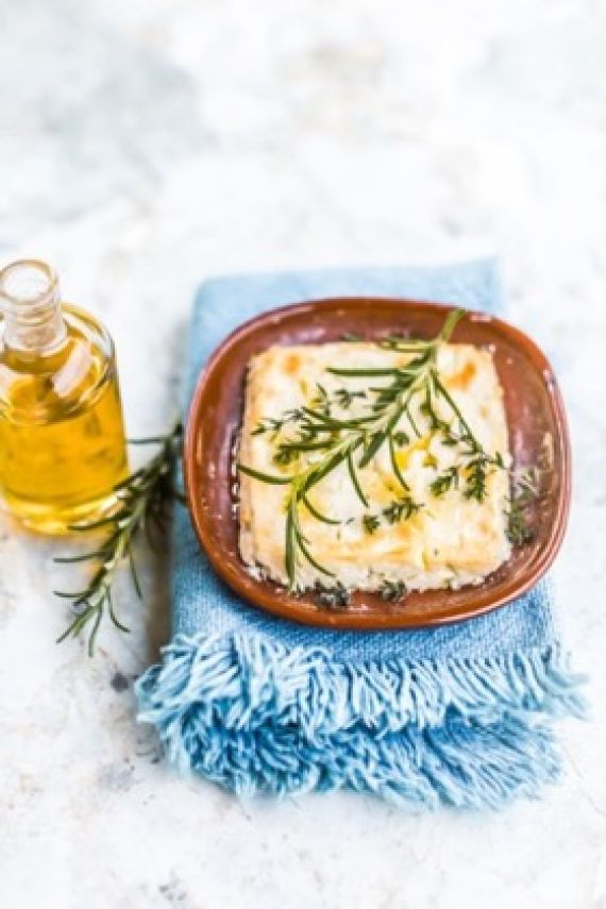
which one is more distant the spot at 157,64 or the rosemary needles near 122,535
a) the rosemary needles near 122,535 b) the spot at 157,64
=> b)
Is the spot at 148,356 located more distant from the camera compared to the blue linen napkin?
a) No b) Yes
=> b)
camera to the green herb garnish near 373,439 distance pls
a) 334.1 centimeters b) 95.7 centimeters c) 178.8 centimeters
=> b)
